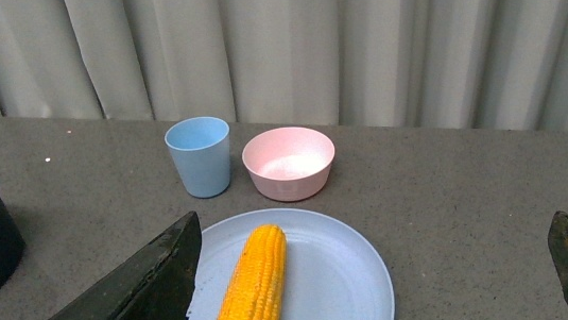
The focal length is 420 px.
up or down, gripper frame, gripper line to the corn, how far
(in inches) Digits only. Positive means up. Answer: -9.0
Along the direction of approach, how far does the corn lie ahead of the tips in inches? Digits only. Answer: 6.0
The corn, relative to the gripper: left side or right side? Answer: left
